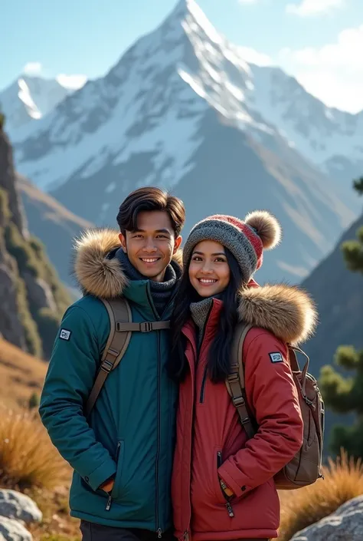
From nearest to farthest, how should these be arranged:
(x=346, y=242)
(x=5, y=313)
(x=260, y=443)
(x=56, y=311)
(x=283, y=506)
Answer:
1. (x=260, y=443)
2. (x=283, y=506)
3. (x=346, y=242)
4. (x=5, y=313)
5. (x=56, y=311)

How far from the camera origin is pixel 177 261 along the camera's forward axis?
3920 millimetres

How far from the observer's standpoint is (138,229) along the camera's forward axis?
141 inches

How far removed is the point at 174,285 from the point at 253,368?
69cm

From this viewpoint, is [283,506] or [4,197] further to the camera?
[4,197]

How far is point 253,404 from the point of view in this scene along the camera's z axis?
327 cm

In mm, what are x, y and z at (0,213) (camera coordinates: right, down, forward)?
(-10915, -3415, 42625)

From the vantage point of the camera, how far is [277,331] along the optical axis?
10.9 ft

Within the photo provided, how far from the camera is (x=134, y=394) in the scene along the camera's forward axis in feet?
10.9

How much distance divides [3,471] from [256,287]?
3.66m

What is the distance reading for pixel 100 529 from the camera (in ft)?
10.6

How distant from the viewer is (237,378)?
325cm

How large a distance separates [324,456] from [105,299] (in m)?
30.6

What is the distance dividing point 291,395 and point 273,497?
1.64ft

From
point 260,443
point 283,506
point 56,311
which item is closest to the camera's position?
point 260,443

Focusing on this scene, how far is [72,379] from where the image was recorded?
10.7 ft

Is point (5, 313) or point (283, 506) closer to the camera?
point (283, 506)

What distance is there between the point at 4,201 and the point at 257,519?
40939 mm

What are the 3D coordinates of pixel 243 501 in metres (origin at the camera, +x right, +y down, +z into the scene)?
(0.29, 1.05, 3.23)

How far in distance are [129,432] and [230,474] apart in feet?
1.63

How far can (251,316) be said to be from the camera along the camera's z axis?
335 cm

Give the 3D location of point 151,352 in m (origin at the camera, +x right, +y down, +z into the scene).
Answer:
(-0.14, 0.39, 3.38)
